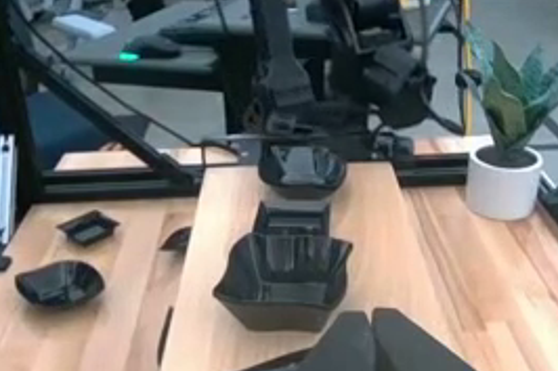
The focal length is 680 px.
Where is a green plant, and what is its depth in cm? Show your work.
Location: (519, 95)
Opposite edges: (500, 166), (525, 60)
Size in the image = √((525 − 500)² + (166 − 60)²) = 109 px
Actual size ≈ 14.3 cm
Depth = focal length × actual size ÷ size in the image = 680 × 14.3 ÷ 109 = 89.2 cm
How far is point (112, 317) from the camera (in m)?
0.736
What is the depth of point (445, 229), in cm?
89.0
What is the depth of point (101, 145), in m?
1.258
